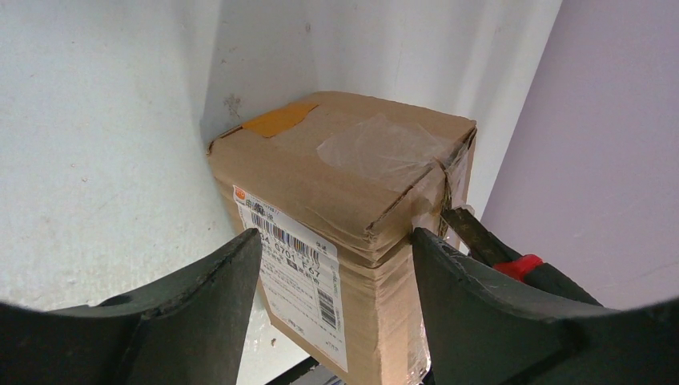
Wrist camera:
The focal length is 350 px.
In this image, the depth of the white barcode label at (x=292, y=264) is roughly 0.183 m.
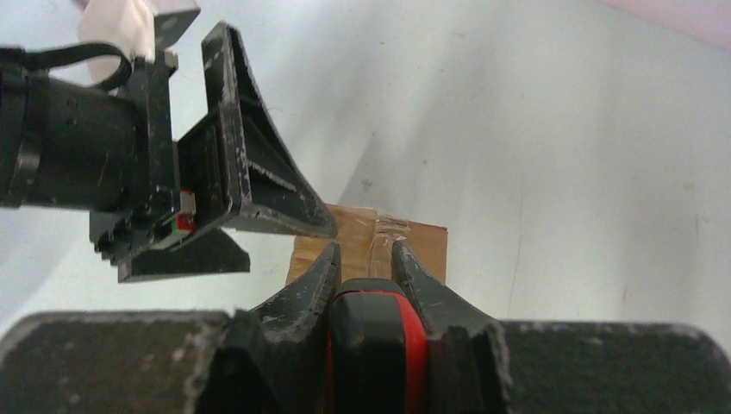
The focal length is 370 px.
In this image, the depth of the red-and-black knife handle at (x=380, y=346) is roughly 0.069 m.
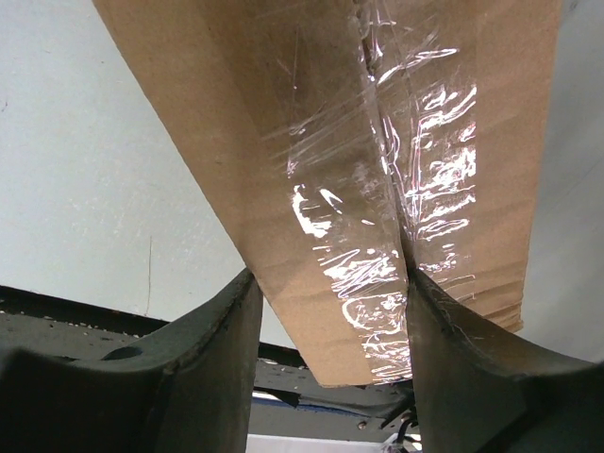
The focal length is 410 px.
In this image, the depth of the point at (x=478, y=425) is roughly 0.070 m.
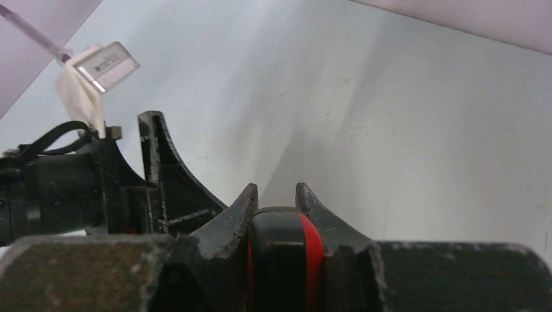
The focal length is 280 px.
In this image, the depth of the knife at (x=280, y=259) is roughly 0.072 m.
